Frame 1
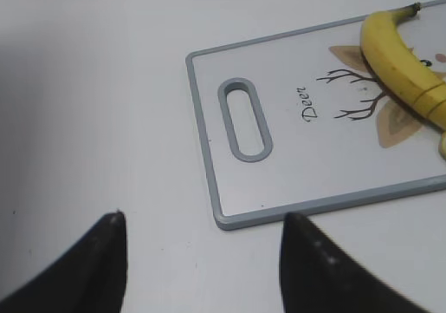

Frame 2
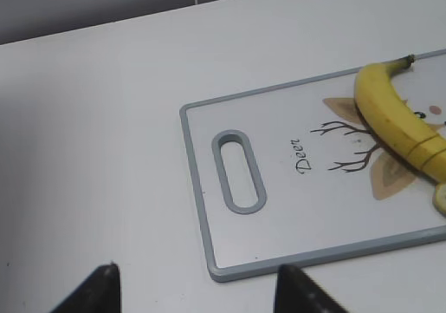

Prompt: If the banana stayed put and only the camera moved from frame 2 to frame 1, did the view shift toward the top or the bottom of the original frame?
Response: the bottom

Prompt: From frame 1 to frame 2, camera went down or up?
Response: up

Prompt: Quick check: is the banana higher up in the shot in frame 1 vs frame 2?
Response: yes

